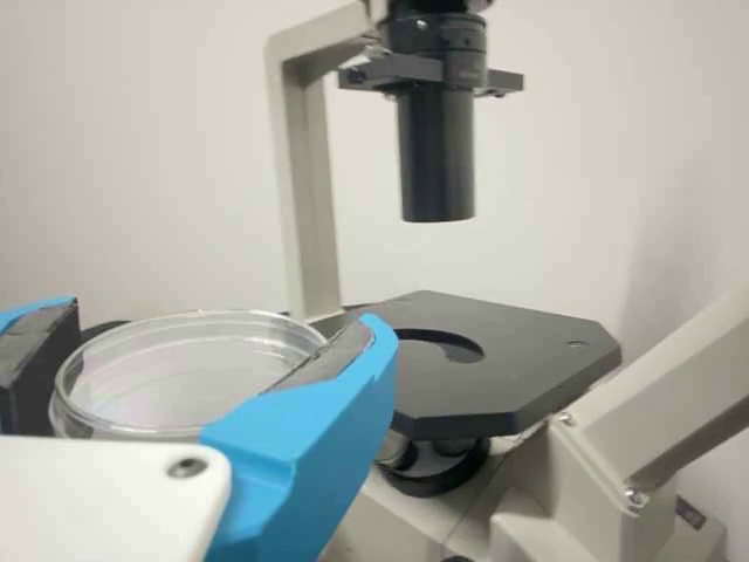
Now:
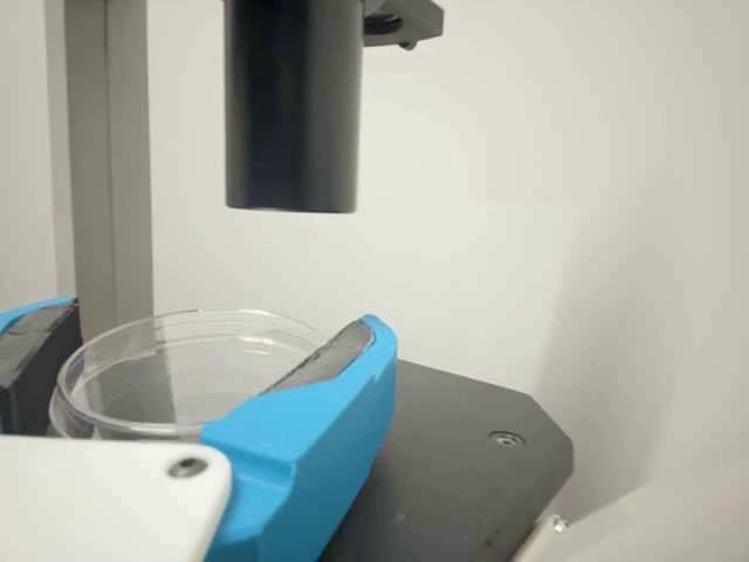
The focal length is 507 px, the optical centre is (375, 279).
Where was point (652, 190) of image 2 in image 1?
[687, 219]
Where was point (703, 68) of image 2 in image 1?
[714, 129]
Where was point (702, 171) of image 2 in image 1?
[723, 203]
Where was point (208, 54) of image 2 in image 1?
[338, 143]
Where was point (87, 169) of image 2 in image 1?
[302, 241]
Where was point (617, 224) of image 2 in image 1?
[663, 245]
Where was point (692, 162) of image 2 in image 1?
[714, 196]
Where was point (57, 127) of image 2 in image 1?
[286, 218]
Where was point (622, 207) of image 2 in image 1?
[665, 233]
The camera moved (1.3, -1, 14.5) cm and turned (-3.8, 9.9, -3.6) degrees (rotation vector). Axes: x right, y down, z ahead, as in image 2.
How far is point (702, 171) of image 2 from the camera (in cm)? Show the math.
In image 1: (723, 203)
Lens distortion: small
Corrected for the turn = (723, 203) rotated by (3.8, -9.9, 3.6) degrees = (614, 195)
Parallax in x = 614 - 702 = -88 px
Pixels from centre = 614 - 375 = 239 px
Depth = (focal length * move right - pixels from centre * move ahead) / parallax = (507 * 1.3 - 239 * 14.5) / (-88) = (659.1 - 3465.5) / (-88) = -2806.4 / (-88) = 31.9 cm
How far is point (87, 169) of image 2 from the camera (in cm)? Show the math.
In image 1: (302, 241)
Lens distortion: small
Corrected for the turn = (302, 241) rotated by (3.8, -9.9, 3.6) degrees = (212, 197)
Parallax in x = 212 - 87 = 125 px
Pixels from centre = 212 - 375 = -163 px
Depth = (focal length * move right - pixels from centre * move ahead) / parallax = (507 * 1.3 - (-163) * 14.5) / 125 = (659.1 - (-2363.5)) / 125 = 3022.6 / 125 = 24.2 cm
